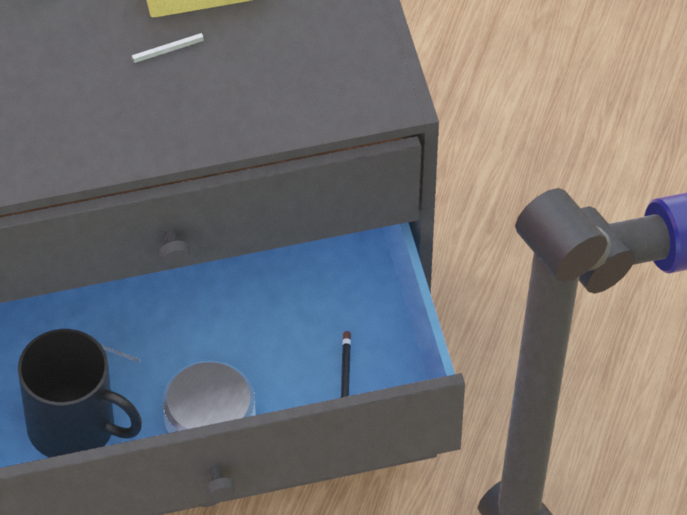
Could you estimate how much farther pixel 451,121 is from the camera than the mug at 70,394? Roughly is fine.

53 centimetres more distance.

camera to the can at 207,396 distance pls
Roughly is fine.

296 centimetres or so.

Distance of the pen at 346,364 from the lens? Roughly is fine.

301 centimetres.

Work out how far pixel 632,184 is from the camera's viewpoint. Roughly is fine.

348 centimetres.

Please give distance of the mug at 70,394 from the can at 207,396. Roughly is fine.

~13 centimetres

